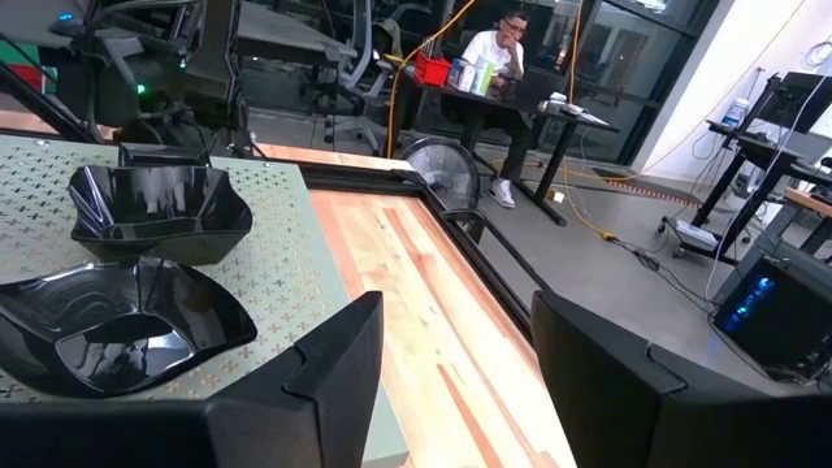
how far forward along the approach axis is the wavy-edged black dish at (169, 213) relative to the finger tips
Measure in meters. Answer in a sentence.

The approach-axis offset between the TCP and the wavy-edged black dish at (169, 213) is 0.176 metres.

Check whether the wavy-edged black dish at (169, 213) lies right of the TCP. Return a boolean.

False

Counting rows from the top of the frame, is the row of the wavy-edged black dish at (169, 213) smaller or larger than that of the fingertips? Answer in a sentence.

The row number is smaller for the wavy-edged black dish at (169, 213).

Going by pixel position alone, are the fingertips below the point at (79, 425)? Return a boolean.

False.

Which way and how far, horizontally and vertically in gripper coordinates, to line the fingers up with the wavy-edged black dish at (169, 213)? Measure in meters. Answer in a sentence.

It's 0.185 metres left and 0.031 metres down in the gripper's frame.

